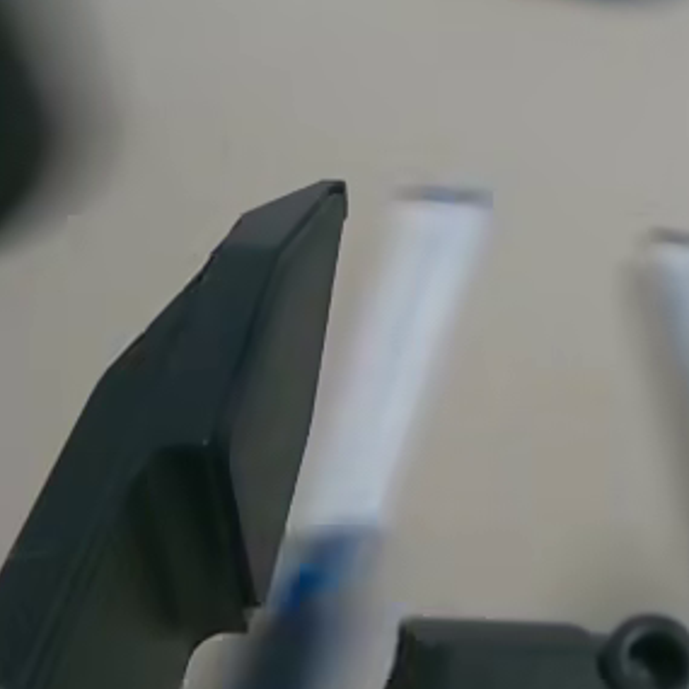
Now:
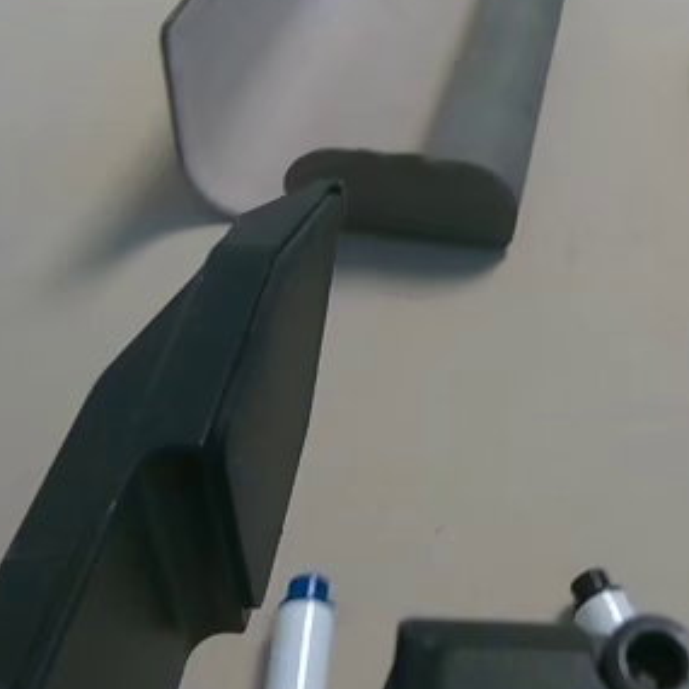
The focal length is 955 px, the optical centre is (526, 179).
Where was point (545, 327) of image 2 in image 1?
[679, 48]
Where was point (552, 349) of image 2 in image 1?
[682, 66]
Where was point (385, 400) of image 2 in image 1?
[526, 81]
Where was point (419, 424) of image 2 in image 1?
[552, 104]
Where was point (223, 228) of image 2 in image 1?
out of view
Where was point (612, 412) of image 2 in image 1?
out of view
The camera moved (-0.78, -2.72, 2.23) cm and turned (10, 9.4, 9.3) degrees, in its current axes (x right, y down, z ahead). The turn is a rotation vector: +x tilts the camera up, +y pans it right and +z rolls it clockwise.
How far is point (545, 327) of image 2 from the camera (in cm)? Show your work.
Same point in image 1: (679, 48)
Lens distortion: small
Without the rotation = (679, 48) rotated by (-10, -9.4, -9.3) degrees = (511, 206)
Shift in y = 206 - 327 = -121 px
Pixels from centre = 206 - 179 = 27 px
Depth = (focal length * move down - pixels from centre * move ahead) / shift = (955 * (-2.72) - 27 * 2.23) / (-121) = (-2597.6 - 60.21) / (-121) = -2657.81 / (-121) = 22.0 cm
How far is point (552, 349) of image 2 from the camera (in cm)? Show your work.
Same point in image 1: (682, 66)
Lens distortion: small
Without the rotation = (682, 66) rotated by (-10, -9.4, -9.3) degrees = (517, 223)
Shift in y = 223 - 349 = -126 px
Pixels from centre = 223 - 179 = 44 px
Depth = (focal length * move down - pixels from centre * move ahead) / shift = (955 * (-2.72) - 44 * 2.23) / (-126) = (-2597.6 - 98.12) / (-126) = -2695.72 / (-126) = 21.4 cm
